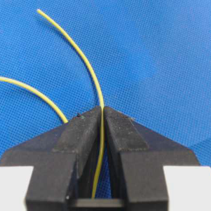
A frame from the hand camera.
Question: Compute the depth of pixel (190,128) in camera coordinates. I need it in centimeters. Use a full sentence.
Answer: In camera coordinates, pixel (190,128) has a depth of 14.5 cm.

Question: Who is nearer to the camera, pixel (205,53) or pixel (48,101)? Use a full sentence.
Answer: Of pixel (205,53) and pixel (48,101), the one in front from the camera's view is pixel (48,101).

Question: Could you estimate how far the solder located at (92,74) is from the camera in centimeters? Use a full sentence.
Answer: The solder located at (92,74) has a depth from the camera of 14.7 cm.

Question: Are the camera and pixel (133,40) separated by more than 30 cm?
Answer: no

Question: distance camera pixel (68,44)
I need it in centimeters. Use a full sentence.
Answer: From the lens, pixel (68,44) is about 15.5 cm away.

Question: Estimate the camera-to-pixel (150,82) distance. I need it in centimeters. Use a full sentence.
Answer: Seen from the camera, pixel (150,82) lies at a depth of 15.2 cm.

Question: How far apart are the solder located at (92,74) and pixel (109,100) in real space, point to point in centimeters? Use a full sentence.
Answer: The distance from the solder located at (92,74) to pixel (109,100) is 1.8 cm.

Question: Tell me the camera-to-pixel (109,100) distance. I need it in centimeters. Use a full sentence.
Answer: Along the camera's viewing axis, pixel (109,100) is 15.5 cm out.

